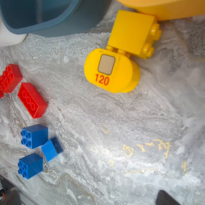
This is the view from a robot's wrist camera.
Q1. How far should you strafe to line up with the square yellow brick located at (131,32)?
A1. 4.6 centimeters right

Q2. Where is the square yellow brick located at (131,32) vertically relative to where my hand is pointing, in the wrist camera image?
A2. 9.8 centimeters up

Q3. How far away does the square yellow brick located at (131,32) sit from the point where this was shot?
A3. 13.8 centimeters

